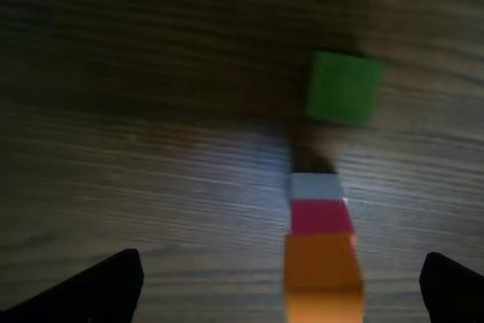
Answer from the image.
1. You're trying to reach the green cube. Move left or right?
Right.
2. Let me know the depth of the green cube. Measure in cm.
I'd estimate 11.6 cm.
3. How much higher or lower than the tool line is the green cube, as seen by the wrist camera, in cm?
A correction of 5.4 cm up.
